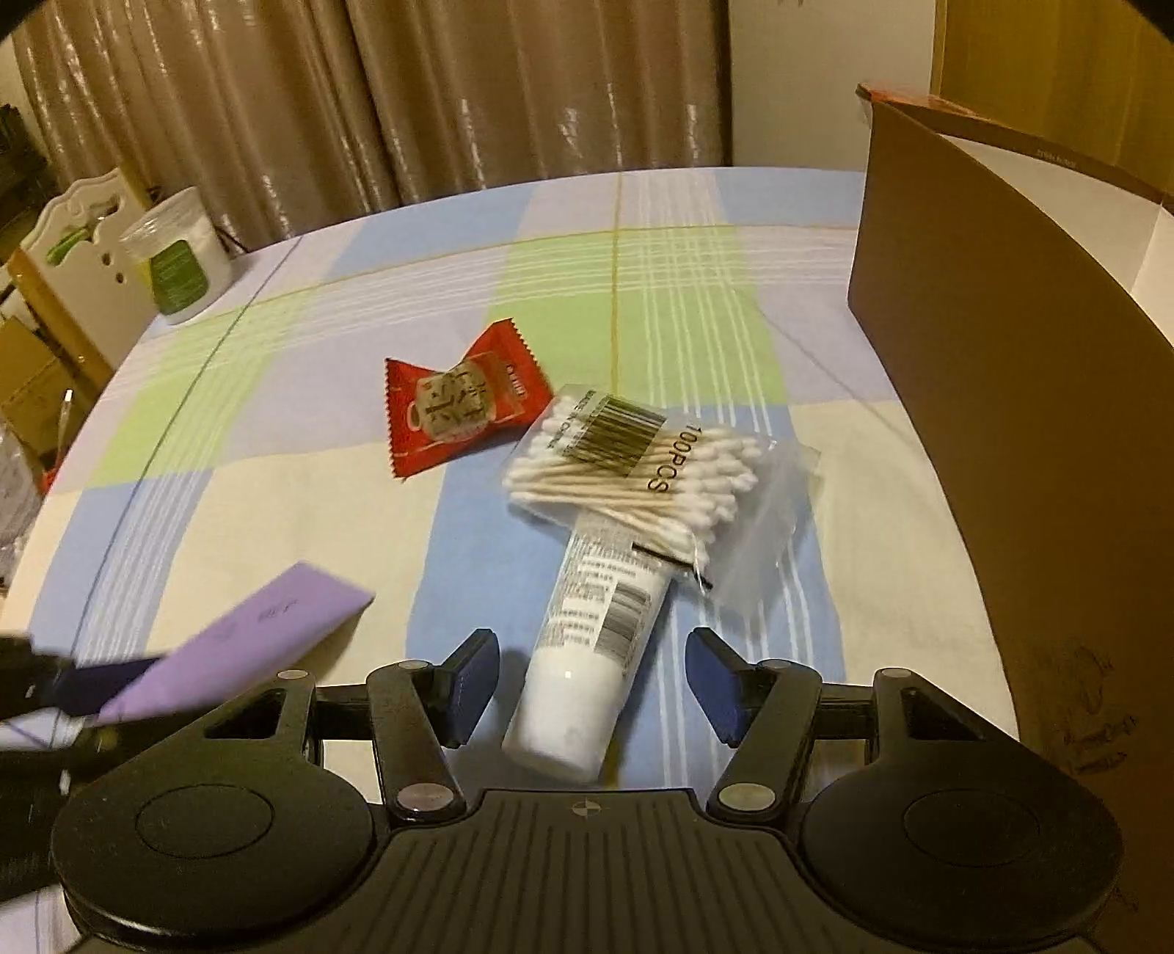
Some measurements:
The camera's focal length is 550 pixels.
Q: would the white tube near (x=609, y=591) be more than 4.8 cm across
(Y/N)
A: N
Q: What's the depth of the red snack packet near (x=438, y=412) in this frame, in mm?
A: Around 214 mm.
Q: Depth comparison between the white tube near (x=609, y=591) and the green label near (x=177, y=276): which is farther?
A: The green label is deeper.
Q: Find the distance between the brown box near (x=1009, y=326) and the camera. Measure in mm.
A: The camera is 126 mm from the brown box near (x=1009, y=326).
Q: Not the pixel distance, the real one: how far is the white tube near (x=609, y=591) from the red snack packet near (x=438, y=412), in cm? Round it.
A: Around 11 cm.
